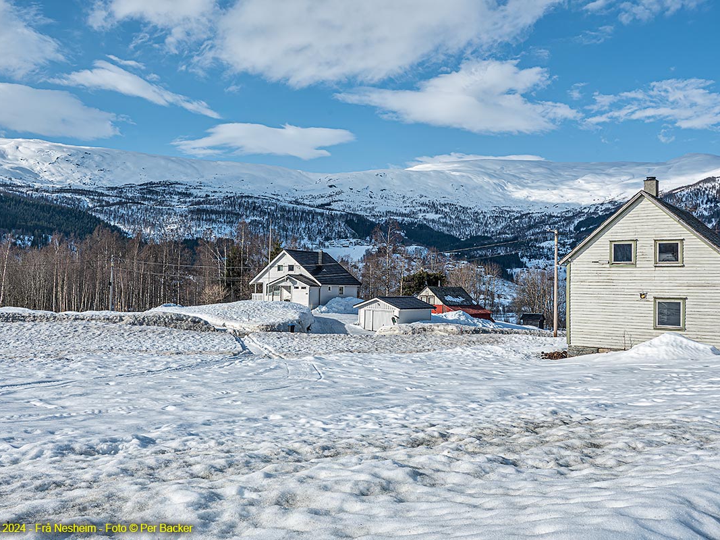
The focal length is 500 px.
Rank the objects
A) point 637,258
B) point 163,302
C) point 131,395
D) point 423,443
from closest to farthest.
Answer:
point 423,443
point 131,395
point 637,258
point 163,302

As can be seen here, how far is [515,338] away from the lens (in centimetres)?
3011

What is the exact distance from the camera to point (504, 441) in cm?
771

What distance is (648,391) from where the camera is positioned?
12.0 m

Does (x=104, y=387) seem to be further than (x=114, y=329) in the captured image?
No

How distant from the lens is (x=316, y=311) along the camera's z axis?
176ft

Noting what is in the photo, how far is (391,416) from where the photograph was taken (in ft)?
31.7

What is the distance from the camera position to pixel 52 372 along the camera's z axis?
15073 millimetres

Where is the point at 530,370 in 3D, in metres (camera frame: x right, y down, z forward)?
(5.72, 3.40, 16.87)

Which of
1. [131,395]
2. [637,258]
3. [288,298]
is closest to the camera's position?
[131,395]

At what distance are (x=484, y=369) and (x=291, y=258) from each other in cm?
4446

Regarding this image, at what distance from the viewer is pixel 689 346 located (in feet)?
61.5

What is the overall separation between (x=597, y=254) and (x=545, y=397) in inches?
551

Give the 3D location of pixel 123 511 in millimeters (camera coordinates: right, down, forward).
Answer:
(-2263, 2314, 4865)

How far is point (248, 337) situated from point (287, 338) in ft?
7.03

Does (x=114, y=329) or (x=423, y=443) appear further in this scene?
(x=114, y=329)

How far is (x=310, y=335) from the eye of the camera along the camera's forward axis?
1167 inches

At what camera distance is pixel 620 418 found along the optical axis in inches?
357

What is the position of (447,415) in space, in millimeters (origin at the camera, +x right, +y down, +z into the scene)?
(1683, 2813, 9720)

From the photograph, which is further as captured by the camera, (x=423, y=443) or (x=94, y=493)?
(x=423, y=443)

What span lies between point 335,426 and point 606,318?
18232 millimetres

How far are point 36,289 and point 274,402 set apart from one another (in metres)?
65.8

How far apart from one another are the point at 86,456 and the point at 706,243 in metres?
22.9
